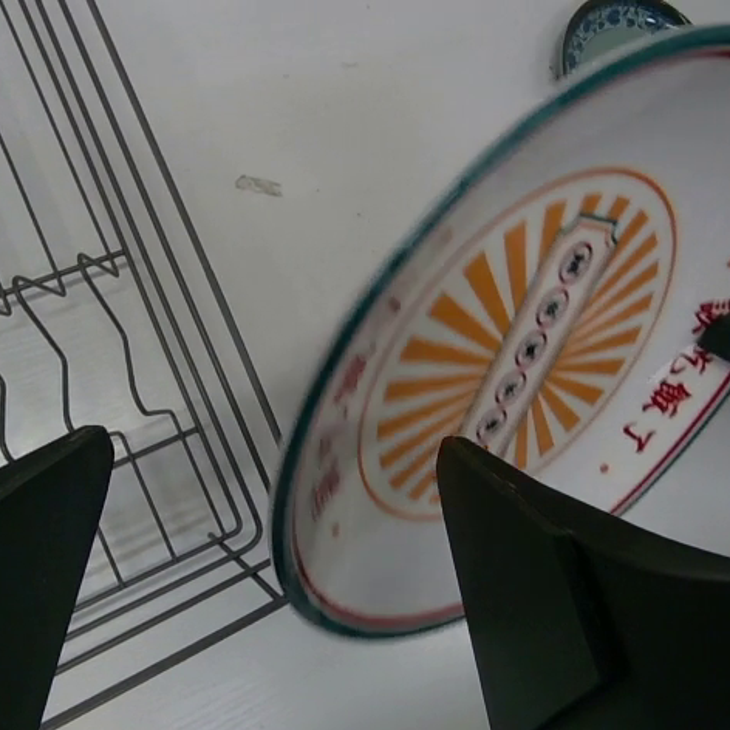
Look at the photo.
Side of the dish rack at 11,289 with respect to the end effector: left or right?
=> left
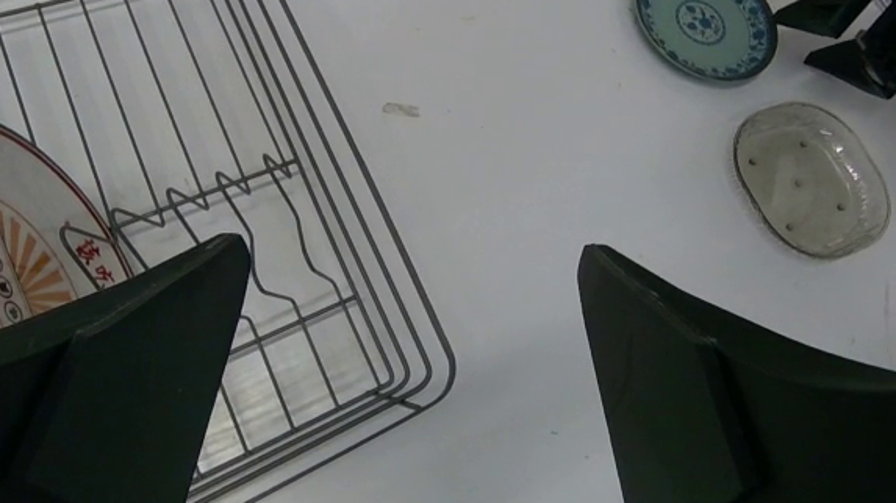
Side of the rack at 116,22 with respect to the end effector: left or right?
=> left
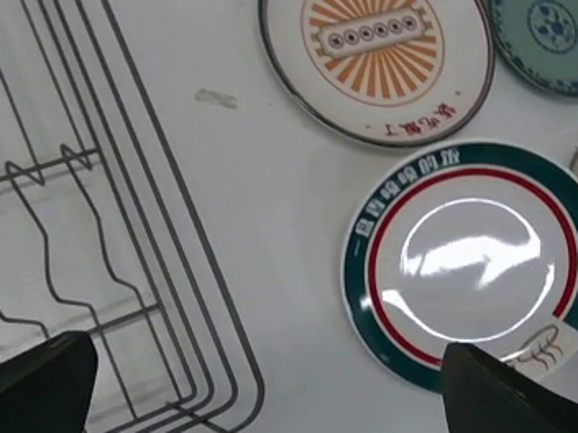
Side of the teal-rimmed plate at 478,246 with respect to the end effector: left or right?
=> right
